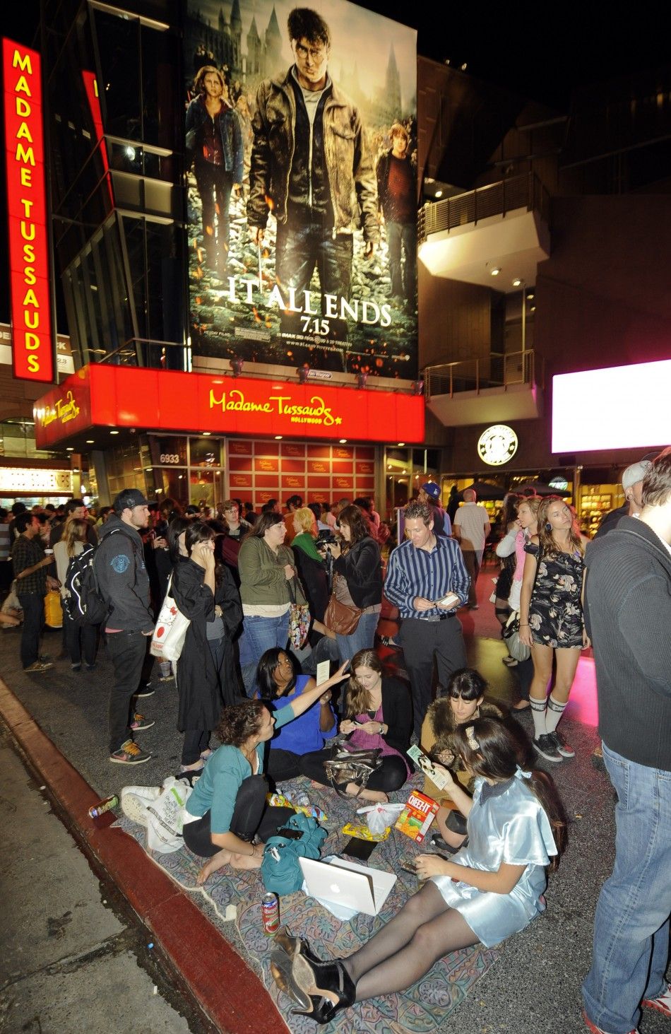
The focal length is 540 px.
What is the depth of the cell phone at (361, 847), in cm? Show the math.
Edge pixels: (344, 847), (372, 853)
Real span parallel to the image plane ≈ 17.5 cm
Span in pixels = √((372 − 344)² + (853 − 847)²) = 29 px
Distance from the camera = focal length × real span ÷ span in pixels = 540 × 17.5 ÷ 29 = 325.9 cm
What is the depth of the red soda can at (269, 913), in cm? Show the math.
Edge pixels: (269, 892), (271, 935)
Real span parallel to the image plane ≈ 21.6 cm
Span in pixels = √((271 − 269)² + (935 − 892)²) = 43 px
Distance from the camera = focal length × real span ÷ span in pixels = 540 × 21.6 ÷ 43 = 271.3 cm
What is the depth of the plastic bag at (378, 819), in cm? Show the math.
Edge pixels: (356, 813), (405, 806)
Real span parallel to the image plane ≈ 32.0 cm
Span in pixels = √((405 − 356)² + (813 − 806)²) = 49 px
Distance from the camera = focal length × real span ÷ span in pixels = 540 × 32.0 ÷ 49 = 352.7 cm
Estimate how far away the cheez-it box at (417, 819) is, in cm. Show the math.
Edge pixels: (427, 796), (406, 836)
Real span parallel to the image plane ≈ 28.3 cm
Span in pixels = √((427 − 406)² + (836 − 796)²) = 45 px
Distance from the camera = focal length × real span ÷ span in pixels = 540 × 28.3 ÷ 45 = 339.6 cm
